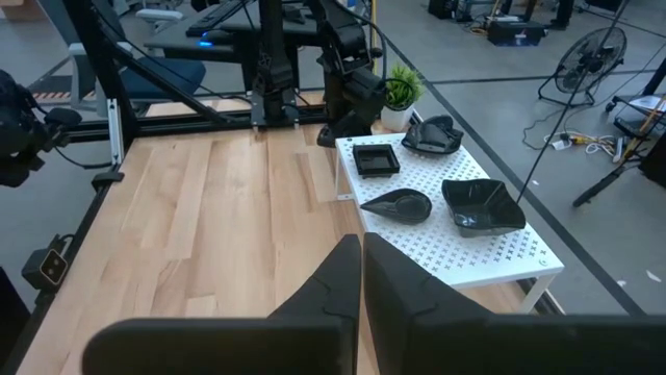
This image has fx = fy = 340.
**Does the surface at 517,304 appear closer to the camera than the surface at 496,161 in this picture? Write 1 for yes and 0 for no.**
1

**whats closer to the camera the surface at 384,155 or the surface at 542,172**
the surface at 384,155

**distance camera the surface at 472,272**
0.39 meters

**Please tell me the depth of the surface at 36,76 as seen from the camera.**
2.85 meters

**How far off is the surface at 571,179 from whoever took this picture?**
2.15 meters

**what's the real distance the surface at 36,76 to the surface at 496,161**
3.77 meters

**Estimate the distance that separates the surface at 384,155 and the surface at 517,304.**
0.30 meters

